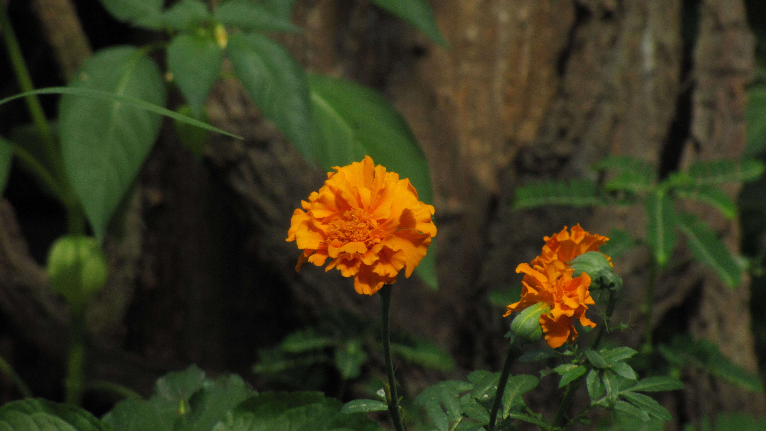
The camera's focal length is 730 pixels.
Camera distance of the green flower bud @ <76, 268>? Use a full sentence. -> The range from the camera to the green flower bud @ <76, 268> is 12.1 in.
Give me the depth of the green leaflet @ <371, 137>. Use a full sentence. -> The image puts the green leaflet @ <371, 137> at a depth of 11.8 in.
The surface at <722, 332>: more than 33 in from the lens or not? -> No
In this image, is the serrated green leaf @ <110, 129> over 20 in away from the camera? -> No
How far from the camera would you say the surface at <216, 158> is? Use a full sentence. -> The camera depth at the surface at <216, 158> is 14.2 in.
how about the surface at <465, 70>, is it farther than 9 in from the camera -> Yes
